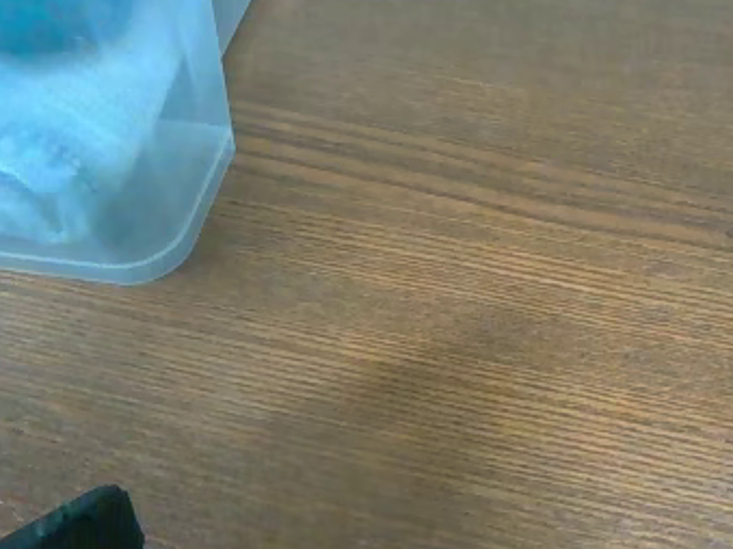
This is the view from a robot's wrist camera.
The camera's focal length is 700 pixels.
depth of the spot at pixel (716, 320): 222 millimeters
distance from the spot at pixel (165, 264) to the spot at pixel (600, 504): 160 millimeters
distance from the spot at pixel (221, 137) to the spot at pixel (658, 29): 205 millimeters
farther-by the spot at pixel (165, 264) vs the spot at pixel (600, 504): 56 millimeters
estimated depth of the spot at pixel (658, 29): 313 millimeters
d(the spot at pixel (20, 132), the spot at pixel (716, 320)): 214 millimeters
